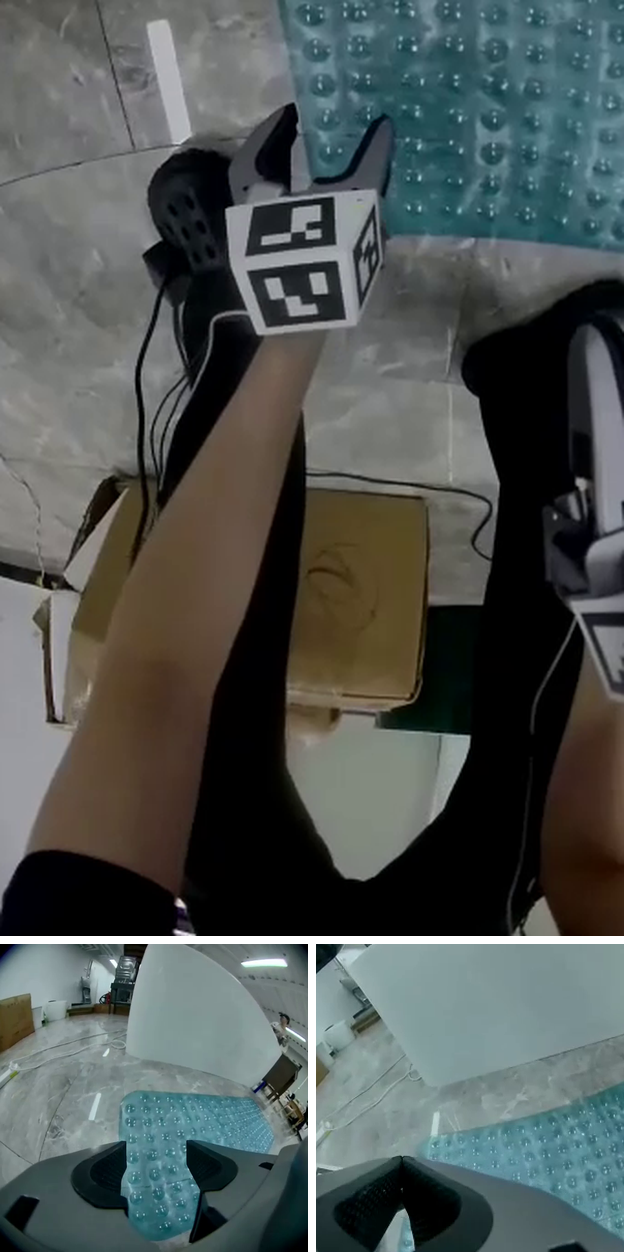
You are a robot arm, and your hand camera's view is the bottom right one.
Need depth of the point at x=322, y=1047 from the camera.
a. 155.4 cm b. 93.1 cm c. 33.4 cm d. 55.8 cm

a

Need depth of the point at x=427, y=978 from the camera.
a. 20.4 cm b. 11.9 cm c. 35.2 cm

c

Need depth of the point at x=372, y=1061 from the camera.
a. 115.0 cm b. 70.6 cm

a

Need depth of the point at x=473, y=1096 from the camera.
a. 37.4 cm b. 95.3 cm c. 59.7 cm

c

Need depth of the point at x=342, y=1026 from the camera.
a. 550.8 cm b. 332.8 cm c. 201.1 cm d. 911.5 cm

c

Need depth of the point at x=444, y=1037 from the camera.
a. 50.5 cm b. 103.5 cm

a

